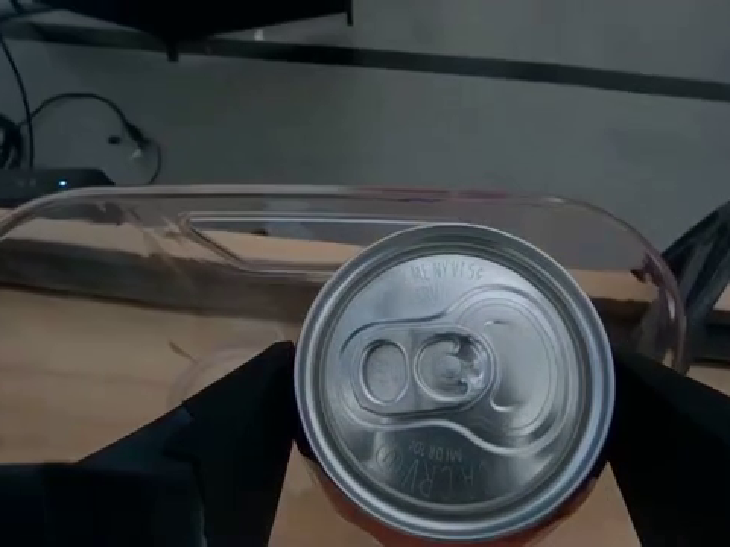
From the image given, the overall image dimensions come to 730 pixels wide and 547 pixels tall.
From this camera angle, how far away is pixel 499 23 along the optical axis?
3.511ft

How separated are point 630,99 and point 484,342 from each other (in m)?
1.111

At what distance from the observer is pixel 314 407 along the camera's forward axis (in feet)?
0.277

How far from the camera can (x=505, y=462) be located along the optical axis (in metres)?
0.081

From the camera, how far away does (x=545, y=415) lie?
0.083 meters

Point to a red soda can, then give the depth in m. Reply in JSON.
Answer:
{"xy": [453, 373], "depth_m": 0.087}

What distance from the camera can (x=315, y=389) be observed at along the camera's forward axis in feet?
0.281

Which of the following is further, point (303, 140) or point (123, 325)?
point (303, 140)

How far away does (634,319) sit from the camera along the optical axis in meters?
0.206

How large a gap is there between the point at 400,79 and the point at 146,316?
893mm

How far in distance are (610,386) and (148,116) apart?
1.025 metres

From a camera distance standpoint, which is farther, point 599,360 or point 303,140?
point 303,140

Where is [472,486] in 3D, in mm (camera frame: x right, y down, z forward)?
(18, 35, 80)

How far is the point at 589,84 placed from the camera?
100.7 centimetres

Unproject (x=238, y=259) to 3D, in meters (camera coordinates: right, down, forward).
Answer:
(-0.057, -0.006, 0.225)

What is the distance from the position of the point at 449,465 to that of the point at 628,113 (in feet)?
3.619

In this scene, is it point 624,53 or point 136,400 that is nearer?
point 136,400

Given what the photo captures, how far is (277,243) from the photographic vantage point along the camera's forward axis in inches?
8.88
